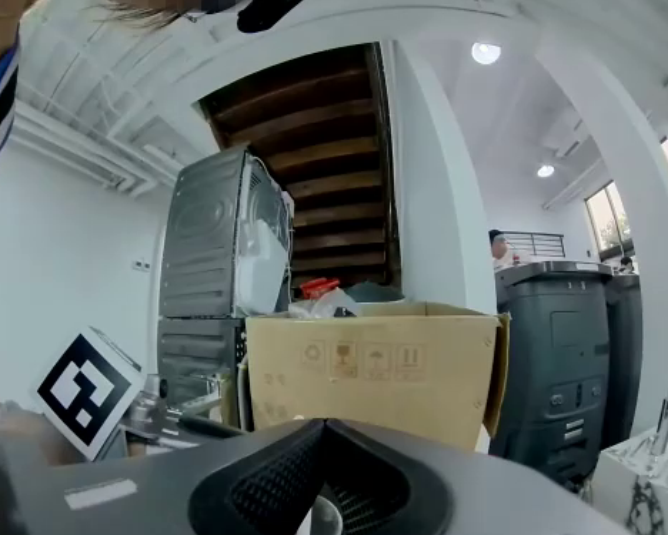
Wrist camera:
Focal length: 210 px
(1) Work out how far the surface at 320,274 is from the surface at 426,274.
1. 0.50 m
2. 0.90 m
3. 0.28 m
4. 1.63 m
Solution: 4
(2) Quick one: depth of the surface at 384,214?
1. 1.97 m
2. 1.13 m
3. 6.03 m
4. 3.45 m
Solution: 1
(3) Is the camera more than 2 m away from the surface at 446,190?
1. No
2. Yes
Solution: 1
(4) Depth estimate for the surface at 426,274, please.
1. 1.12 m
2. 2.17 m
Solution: 1
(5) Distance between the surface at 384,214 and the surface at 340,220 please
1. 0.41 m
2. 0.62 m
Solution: 1
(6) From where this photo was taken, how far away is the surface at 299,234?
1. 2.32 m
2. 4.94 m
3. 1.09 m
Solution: 1
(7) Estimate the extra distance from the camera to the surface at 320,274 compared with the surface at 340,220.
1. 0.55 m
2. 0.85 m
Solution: 1
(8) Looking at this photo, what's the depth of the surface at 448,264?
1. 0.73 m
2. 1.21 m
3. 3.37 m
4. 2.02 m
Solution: 1
